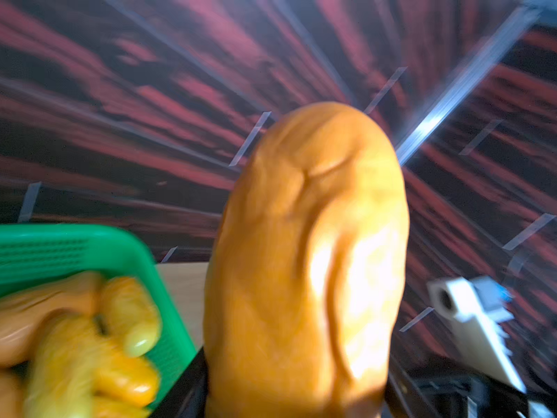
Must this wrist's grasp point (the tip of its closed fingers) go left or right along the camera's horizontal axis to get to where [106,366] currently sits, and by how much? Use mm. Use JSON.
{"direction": "left", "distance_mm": 192}

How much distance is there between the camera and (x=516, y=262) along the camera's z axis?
0.523 meters

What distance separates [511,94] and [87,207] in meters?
0.936

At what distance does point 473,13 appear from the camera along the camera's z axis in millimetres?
498

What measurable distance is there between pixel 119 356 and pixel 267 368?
0.306m

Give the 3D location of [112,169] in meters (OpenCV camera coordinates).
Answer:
(-0.219, -0.049, 0.318)

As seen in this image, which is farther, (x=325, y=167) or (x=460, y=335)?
(x=460, y=335)

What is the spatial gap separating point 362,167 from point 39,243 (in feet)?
1.319

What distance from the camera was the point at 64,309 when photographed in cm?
28.5

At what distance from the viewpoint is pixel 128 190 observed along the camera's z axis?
1.153 feet

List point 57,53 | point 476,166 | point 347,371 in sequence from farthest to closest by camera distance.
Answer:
point 476,166 → point 57,53 → point 347,371

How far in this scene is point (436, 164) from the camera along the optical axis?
65.5 centimetres

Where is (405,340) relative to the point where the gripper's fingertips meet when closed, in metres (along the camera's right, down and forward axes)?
(0.350, 0.291, 0.540)

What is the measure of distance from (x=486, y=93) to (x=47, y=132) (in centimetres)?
90.4

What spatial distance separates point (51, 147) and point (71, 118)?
4.0 centimetres

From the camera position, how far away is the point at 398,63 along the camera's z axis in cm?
47.6

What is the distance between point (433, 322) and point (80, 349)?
0.726m

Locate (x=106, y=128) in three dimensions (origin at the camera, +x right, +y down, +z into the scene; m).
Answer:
(-0.200, -0.088, 0.280)

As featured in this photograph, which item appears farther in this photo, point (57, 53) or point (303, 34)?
point (303, 34)

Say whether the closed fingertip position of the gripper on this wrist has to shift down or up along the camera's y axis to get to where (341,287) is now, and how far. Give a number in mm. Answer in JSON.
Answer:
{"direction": "up", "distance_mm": 32}

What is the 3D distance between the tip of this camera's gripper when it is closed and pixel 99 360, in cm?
27.6

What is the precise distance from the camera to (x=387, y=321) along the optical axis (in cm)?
6.6

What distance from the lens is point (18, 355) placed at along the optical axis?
0.809ft

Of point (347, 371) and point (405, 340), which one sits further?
point (405, 340)

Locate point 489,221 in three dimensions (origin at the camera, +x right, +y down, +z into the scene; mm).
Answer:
(528, 28, 563)

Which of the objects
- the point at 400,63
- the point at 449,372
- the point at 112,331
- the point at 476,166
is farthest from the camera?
the point at 476,166

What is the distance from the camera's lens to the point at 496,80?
600 millimetres
